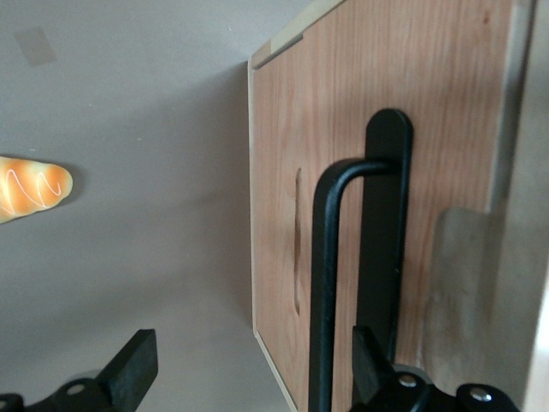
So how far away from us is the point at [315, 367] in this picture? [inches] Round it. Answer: It's about 7 inches away.
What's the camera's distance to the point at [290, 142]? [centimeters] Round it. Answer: About 27 centimeters.
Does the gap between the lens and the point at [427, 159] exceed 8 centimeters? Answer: yep
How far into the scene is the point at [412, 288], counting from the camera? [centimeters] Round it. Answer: Roughly 15 centimeters.
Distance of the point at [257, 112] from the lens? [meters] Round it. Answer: I'd estimate 0.35 meters.
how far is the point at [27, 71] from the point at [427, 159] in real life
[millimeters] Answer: Close to 351 millimeters.
